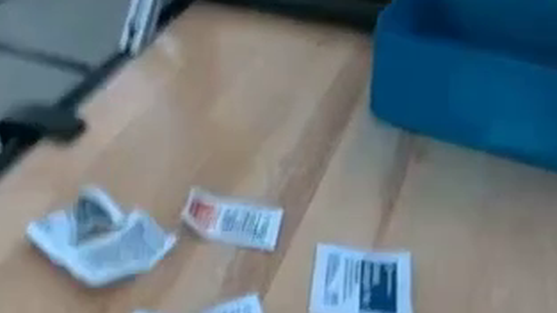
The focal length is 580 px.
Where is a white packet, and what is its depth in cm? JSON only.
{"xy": [234, 221], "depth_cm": 33.2}
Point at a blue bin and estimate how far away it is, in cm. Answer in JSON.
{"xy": [554, 79], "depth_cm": 32.5}
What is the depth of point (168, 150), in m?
0.382
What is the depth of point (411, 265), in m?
0.309
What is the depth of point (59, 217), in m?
0.315
